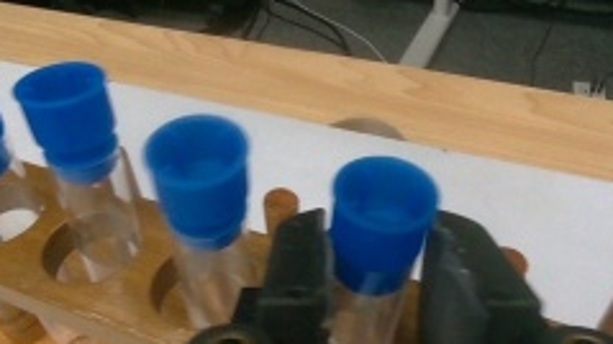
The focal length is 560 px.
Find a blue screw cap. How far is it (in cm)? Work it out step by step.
Position in the image: (62, 96)
Opposite edges: (54, 64), (82, 181)
Size in the image = √((82 − 54)² + (181 − 64)²) = 120 px
True size ≈ 2.3 cm
Depth = focal length × true size / size in the image = 560 × 2.3 / 120 = 10.7 cm
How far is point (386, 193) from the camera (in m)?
0.08
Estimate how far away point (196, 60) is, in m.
0.38
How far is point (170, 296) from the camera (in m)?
0.12
